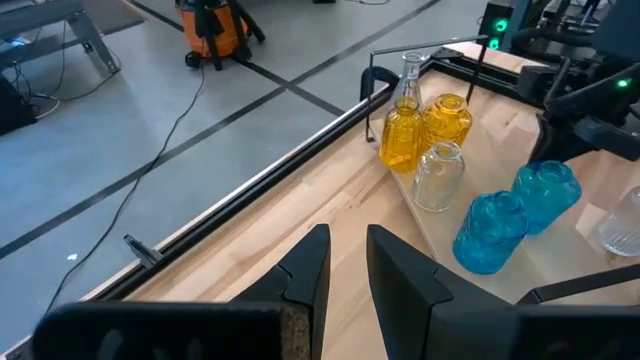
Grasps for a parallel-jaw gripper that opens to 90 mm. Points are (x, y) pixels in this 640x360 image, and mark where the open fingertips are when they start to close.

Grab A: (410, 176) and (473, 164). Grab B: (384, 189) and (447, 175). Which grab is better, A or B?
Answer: A

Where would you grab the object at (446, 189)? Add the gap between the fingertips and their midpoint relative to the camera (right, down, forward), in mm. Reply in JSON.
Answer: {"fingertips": [[412, 166], [470, 170]], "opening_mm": 74, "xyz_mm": [158, -19, 429]}

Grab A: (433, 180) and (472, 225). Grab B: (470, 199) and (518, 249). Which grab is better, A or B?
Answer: B

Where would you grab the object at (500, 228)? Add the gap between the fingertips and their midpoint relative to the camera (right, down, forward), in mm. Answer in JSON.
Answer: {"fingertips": [[459, 206], [533, 244]], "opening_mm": 83, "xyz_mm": [193, 46, 359]}

